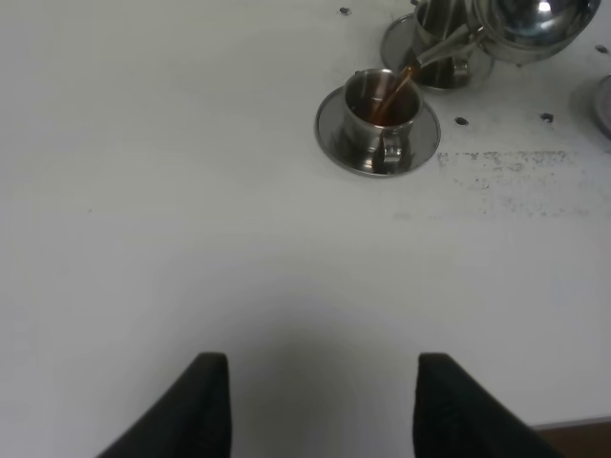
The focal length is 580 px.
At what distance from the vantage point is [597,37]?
539 millimetres

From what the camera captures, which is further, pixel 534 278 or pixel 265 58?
pixel 265 58

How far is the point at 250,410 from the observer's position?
350 mm

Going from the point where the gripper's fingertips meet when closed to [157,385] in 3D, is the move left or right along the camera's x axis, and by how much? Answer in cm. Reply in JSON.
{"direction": "left", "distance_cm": 9.7}

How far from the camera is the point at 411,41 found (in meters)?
0.506

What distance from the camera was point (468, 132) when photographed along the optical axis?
47.5 centimetres

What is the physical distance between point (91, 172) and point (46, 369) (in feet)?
0.494

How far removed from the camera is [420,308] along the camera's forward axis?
38.8cm

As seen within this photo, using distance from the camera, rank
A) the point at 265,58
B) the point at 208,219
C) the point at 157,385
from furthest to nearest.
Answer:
1. the point at 265,58
2. the point at 208,219
3. the point at 157,385

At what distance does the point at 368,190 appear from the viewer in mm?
438

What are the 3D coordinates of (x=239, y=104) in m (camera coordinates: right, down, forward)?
(-0.059, -0.105, 0.475)

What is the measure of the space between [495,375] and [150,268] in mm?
235

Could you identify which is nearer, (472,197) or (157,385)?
(157,385)

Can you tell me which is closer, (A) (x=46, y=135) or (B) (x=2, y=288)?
(B) (x=2, y=288)

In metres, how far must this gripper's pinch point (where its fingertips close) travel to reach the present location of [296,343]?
0.252

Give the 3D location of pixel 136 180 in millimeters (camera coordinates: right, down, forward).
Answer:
(-130, -38, 431)

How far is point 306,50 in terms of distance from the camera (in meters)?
0.513

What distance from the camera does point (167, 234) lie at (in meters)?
0.409

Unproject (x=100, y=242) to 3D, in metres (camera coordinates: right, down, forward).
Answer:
(-0.145, 0.007, 0.403)

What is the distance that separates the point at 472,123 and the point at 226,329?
26.4 cm

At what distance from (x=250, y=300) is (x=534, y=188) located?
0.235 metres

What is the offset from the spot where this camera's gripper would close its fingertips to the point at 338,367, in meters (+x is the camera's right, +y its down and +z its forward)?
(0.014, 0.055, 0.241)

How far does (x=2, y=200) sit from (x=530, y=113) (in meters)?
0.419

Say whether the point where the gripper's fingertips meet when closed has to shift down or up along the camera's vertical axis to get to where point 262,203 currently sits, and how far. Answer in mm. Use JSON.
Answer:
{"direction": "up", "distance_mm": 51}

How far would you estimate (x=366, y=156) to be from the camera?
43.8 cm

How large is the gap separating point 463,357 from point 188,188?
0.227m

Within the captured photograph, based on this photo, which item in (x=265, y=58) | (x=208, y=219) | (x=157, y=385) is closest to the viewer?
(x=157, y=385)
